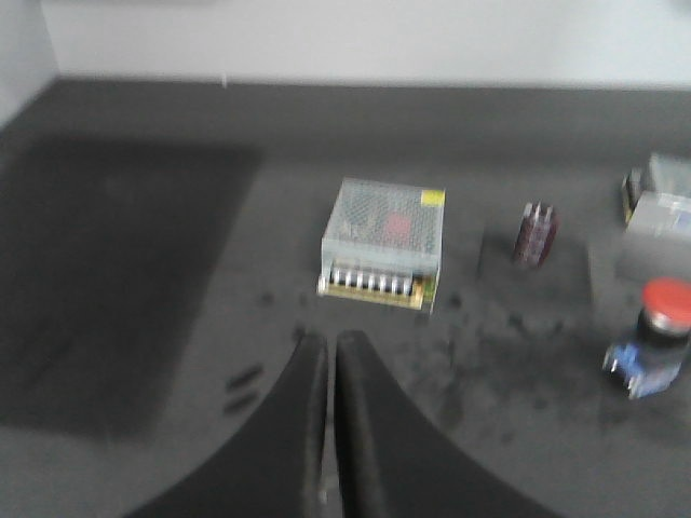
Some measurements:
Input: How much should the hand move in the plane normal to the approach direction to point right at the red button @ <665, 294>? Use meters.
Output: 0.218 m right and 0.091 m down.
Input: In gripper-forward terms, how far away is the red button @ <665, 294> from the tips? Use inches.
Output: 8.1 in.
